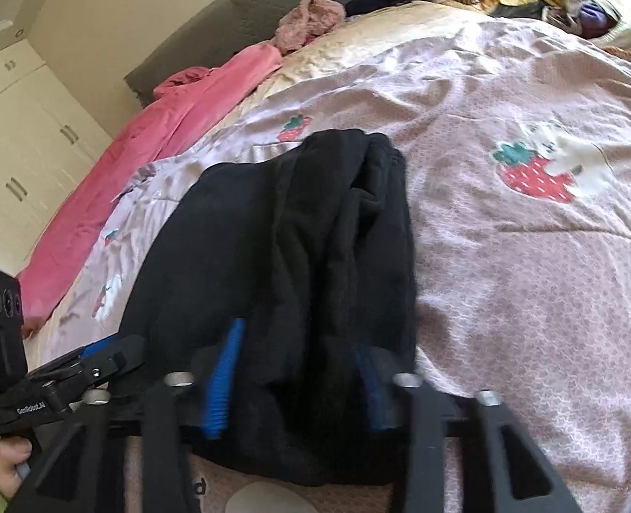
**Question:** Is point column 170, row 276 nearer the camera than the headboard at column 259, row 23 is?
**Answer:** yes

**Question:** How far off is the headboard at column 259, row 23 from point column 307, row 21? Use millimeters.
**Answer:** 506

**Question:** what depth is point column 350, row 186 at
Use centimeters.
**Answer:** 16.2

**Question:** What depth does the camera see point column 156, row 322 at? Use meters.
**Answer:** 0.147

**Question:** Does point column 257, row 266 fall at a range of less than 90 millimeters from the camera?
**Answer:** no

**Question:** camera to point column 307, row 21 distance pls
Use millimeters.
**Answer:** 1121

